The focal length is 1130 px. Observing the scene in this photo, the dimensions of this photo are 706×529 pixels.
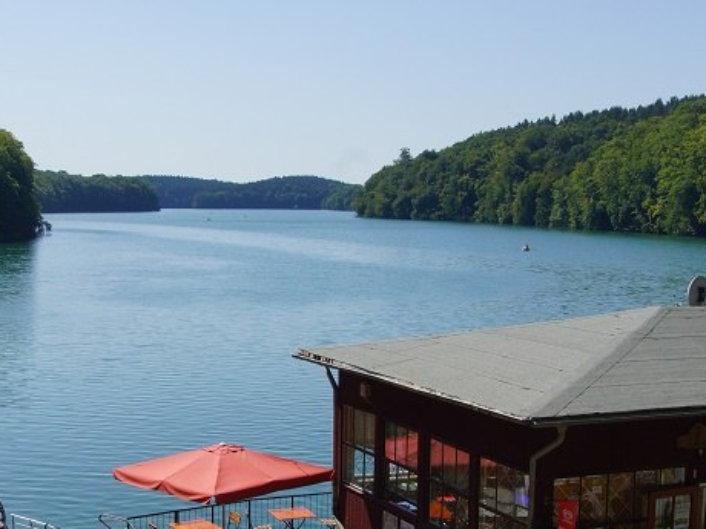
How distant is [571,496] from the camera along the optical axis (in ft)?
51.4

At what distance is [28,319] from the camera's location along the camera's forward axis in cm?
6533

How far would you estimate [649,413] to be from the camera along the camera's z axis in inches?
607

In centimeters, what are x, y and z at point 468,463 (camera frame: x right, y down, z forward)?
(172, 298, 1688)

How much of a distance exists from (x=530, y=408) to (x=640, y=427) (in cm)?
194

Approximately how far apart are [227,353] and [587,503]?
40.2 metres

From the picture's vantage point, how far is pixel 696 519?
1643cm

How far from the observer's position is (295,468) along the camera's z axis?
19.0m

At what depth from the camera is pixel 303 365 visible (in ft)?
169

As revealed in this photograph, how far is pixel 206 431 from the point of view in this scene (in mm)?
36927

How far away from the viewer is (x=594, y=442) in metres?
15.6

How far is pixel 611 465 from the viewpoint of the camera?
15.8 m

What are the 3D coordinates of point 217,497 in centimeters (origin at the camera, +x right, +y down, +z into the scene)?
(-212, 365, 1740)

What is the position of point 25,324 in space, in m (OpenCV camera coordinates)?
(-18.67, 3.38, 63.15)
